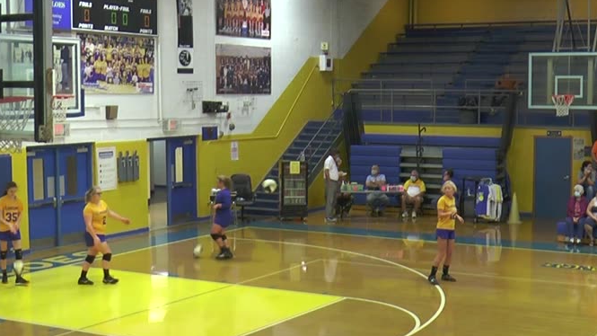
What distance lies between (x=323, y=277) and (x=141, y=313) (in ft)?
12.5

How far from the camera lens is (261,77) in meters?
26.6

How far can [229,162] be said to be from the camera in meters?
25.5

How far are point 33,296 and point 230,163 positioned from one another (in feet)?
35.2

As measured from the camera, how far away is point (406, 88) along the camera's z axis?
29729mm

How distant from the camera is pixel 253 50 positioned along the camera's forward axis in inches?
1032

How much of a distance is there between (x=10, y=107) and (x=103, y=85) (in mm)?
12128

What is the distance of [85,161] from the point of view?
21.1 m

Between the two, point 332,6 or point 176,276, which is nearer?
point 176,276

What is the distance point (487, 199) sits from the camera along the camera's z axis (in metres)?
23.9

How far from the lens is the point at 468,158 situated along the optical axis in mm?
25531

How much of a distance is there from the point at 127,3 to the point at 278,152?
743cm

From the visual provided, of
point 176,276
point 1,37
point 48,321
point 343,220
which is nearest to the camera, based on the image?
point 1,37

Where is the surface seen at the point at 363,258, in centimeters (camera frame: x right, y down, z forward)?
(128, 178, 1861)

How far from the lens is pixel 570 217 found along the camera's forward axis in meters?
20.5

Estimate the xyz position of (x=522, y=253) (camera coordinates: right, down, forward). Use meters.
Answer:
(4.61, 1.76, 19.19)

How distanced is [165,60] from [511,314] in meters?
12.4

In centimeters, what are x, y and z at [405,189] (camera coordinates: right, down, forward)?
(279, 55, 2461)

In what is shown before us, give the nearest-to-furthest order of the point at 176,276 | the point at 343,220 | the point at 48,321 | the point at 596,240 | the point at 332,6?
the point at 48,321 < the point at 176,276 < the point at 596,240 < the point at 343,220 < the point at 332,6

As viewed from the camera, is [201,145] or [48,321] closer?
[48,321]

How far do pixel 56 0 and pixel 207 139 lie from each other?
5.93 meters

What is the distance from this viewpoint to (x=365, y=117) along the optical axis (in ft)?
95.0

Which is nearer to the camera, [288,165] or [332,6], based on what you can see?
[288,165]
